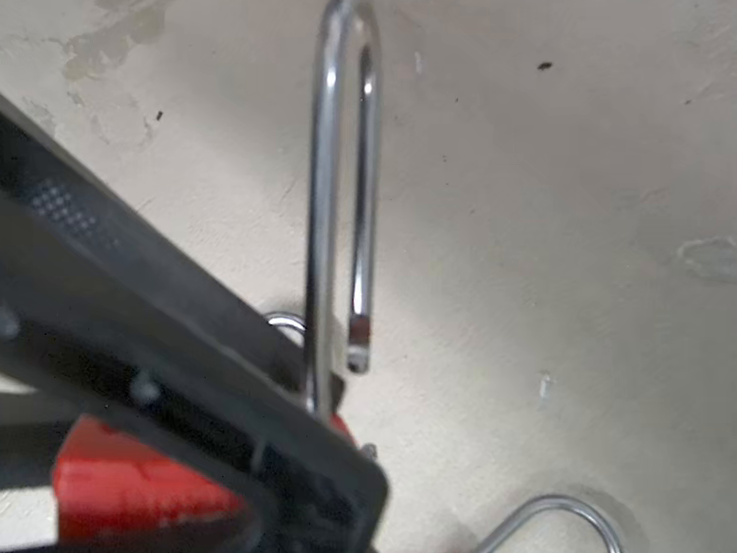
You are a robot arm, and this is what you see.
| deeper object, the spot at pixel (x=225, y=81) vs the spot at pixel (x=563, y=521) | The spot at pixel (x=225, y=81). |
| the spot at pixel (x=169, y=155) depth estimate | 11 in. |
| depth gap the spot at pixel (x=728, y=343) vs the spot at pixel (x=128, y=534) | 6 in. |
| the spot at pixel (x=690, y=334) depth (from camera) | 9 in. |
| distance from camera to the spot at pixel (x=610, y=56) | 10 in. |
